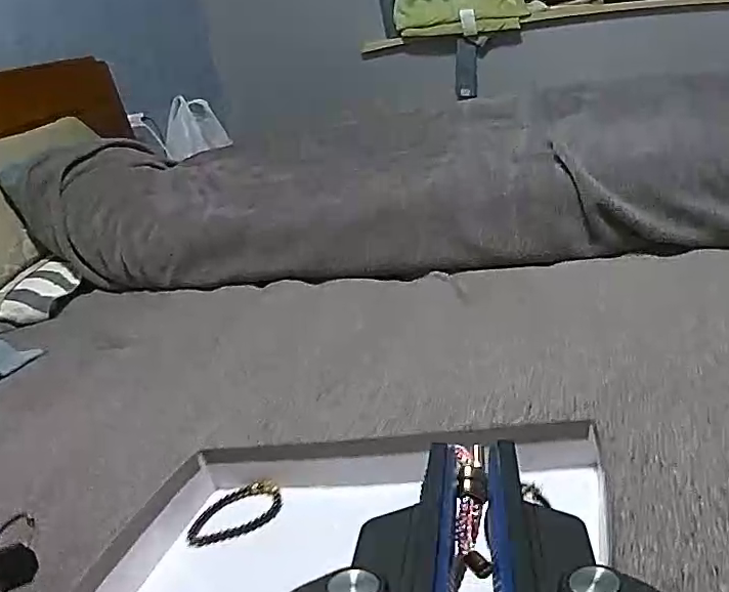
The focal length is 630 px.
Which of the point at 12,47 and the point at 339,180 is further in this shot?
the point at 12,47

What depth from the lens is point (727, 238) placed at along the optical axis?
622 millimetres

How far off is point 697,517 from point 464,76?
211.4 centimetres

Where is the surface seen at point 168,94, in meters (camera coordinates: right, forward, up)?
(-0.743, 2.180, 0.735)

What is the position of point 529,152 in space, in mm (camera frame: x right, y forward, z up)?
(222, 825, 198)

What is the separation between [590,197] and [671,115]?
1.492 ft

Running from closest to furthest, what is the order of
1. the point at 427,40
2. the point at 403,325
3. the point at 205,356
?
the point at 403,325 < the point at 205,356 < the point at 427,40

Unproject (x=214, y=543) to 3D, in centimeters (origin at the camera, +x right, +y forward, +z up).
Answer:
(-10.6, 39.5, -16.4)

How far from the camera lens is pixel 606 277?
0.638 m

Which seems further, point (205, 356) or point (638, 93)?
point (638, 93)

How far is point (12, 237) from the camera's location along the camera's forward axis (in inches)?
45.72

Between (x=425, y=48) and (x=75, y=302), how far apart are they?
1616 millimetres

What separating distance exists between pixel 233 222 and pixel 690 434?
78.1 centimetres

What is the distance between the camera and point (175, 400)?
624 millimetres

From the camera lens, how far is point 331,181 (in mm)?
1022

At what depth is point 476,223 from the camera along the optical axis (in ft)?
2.531

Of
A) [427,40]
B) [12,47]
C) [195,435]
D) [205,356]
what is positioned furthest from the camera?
[427,40]

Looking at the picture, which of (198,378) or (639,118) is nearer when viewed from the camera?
(198,378)

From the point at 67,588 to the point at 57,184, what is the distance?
38.84 inches

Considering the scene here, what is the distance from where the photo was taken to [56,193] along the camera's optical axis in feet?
3.812

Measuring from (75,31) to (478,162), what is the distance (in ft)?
5.134

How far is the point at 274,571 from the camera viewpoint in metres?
0.355

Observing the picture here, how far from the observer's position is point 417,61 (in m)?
2.234
